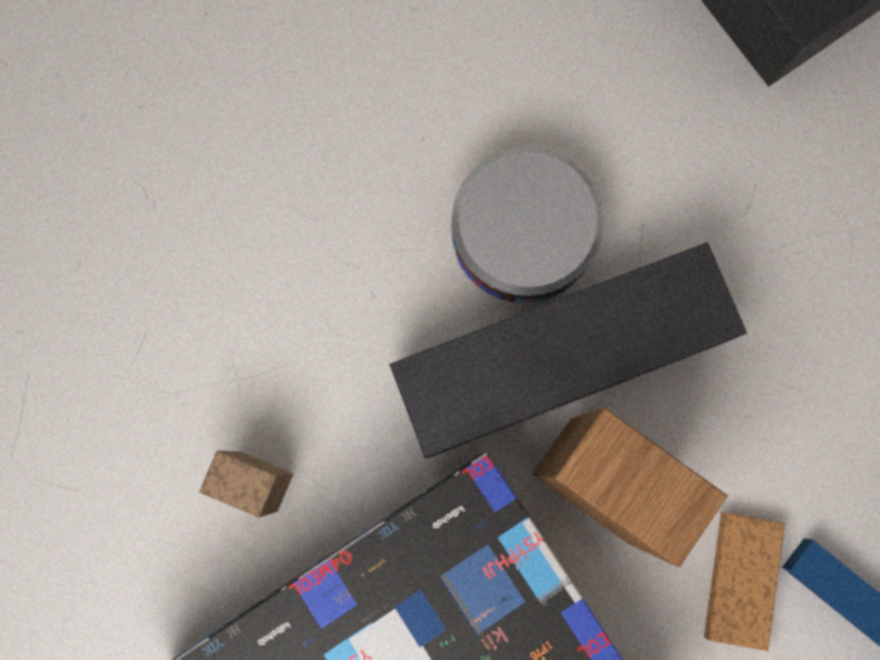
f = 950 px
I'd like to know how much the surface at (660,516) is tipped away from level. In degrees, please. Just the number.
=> 0
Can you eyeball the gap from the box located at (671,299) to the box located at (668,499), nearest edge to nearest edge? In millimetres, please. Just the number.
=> 8
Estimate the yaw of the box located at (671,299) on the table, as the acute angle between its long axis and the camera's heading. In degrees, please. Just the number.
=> 72
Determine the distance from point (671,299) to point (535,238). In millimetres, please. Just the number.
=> 81
